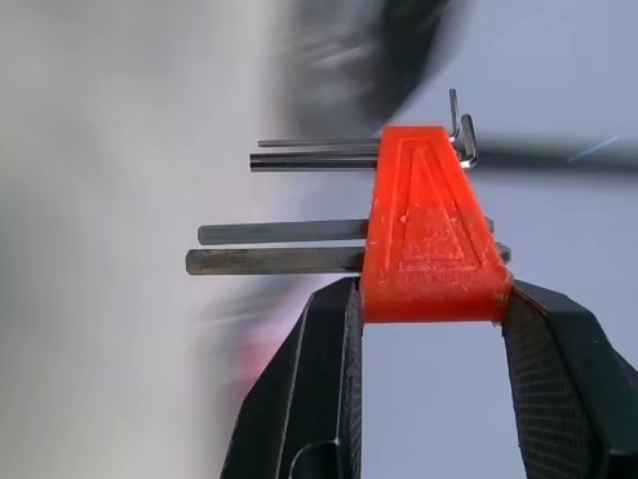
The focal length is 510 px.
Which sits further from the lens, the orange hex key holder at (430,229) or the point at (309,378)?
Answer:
The orange hex key holder at (430,229).
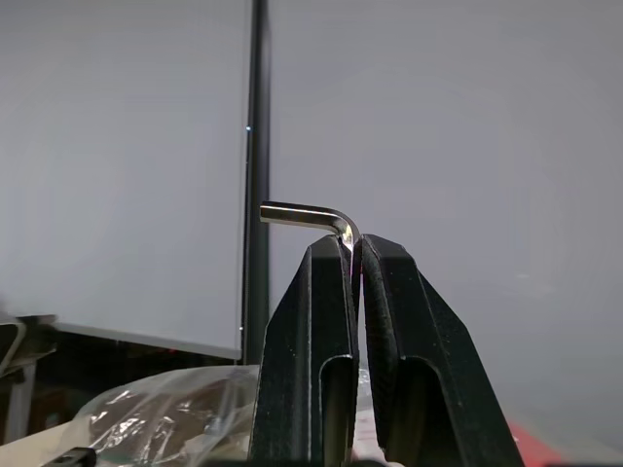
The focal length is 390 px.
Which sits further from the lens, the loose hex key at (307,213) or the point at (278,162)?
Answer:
The point at (278,162).
